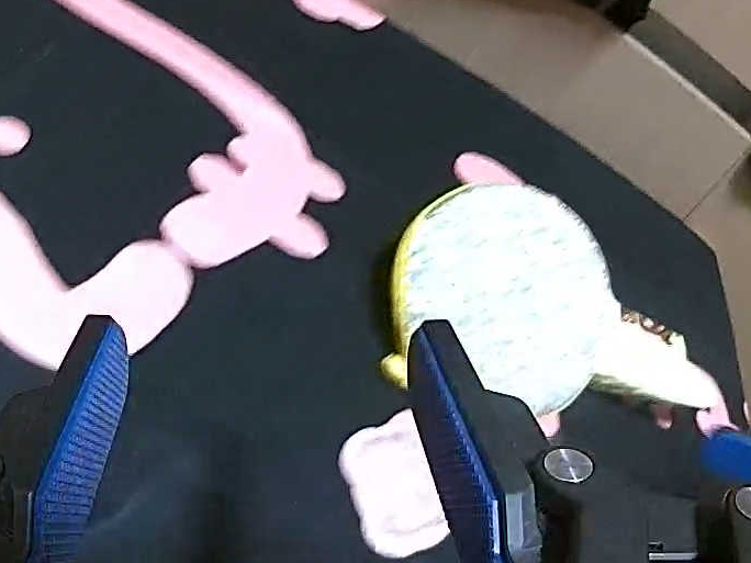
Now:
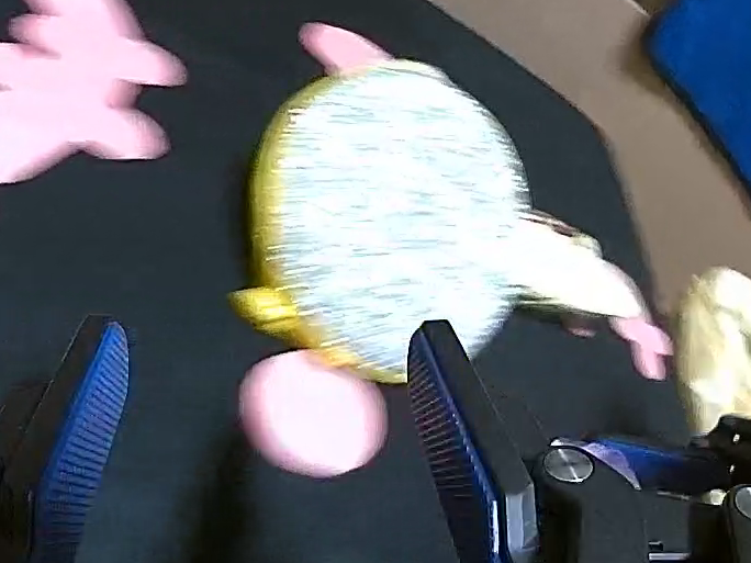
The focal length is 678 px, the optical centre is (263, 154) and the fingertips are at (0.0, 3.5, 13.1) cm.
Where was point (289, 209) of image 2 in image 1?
[413, 293]
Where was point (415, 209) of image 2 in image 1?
[519, 302]
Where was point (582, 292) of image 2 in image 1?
[666, 385]
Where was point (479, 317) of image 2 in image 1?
[553, 389]
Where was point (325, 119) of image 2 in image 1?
[448, 221]
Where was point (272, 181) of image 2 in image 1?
[404, 272]
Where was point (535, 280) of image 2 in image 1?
[622, 372]
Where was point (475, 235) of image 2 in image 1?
[570, 327]
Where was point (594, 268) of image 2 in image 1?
[681, 366]
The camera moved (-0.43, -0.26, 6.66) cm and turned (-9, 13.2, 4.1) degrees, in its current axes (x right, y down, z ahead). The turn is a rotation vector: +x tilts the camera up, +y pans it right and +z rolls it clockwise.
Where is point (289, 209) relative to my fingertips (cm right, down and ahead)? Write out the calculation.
Match in image 1: (413, 293)
Lens distortion: too large to triangulate
Depth ≈ 20.4 cm
Right of the camera = (x - centre x) * depth / focal length = (289 - 263) * 20.4 / 678 = 0.8 cm
Down from the camera = (y - centre y) * depth / focal length = (209 - 154) * 20.4 / 678 = 1.7 cm
Offset = (right, down, depth) - fingertips = (0.8, 1.7, 20.4) - (0.0, 3.5, 13.1) = (0.8, -1.8, 7.3) cm
Would the fingertips close on that exact spot? no
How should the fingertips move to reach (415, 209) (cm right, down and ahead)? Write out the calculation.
Match in image 1: (519, 302)
Lens distortion: too large to triangulate
Depth ≈ 22.1 cm
Right of the camera = (x - centre x) * depth / focal length = (415 - 263) * 22.1 / 678 = 5.0 cm
Down from the camera = (y - centre y) * depth / focal length = (209 - 154) * 22.1 / 678 = 1.8 cm
Offset = (right, down, depth) - fingertips = (5.0, 1.8, 22.1) - (0.0, 3.5, 13.1) = (5.0, -1.7, 9.0) cm
Would the fingertips close on that exact spot? no
